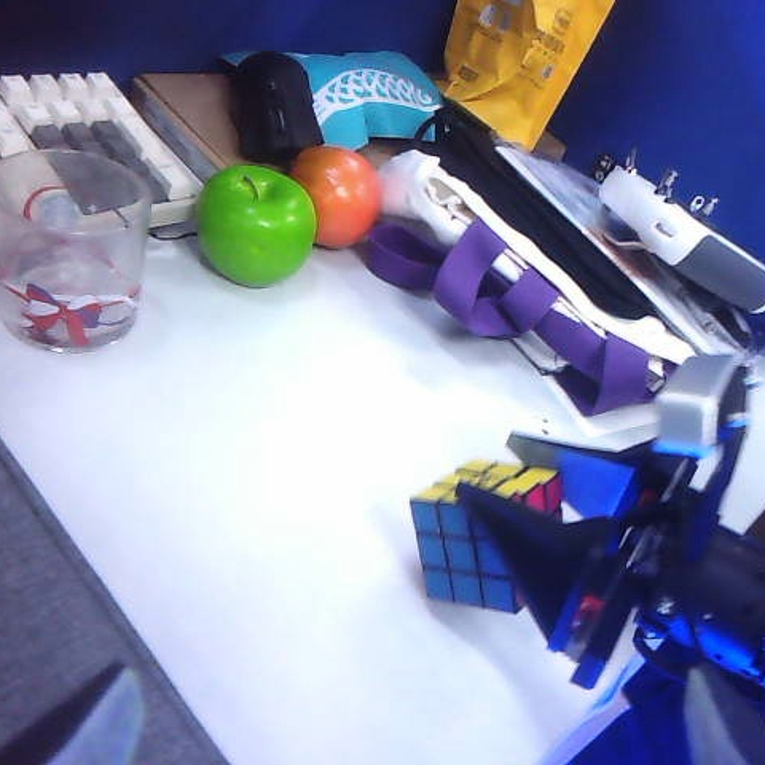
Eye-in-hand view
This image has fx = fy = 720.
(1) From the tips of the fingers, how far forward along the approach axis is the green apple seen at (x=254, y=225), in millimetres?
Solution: Roughly 401 mm ahead of the tips.
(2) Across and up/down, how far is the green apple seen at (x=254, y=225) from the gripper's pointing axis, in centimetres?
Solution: The alignment correction needed for the green apple seen at (x=254, y=225) in the tool frame is 14 cm left and 6 cm down.
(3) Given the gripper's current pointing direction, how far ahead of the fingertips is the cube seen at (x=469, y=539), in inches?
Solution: That'd be 8 in.
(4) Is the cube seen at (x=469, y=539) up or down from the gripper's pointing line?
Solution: To aim directly at the cube seen at (x=469, y=539), the end effector must shift, in its own frame, down.
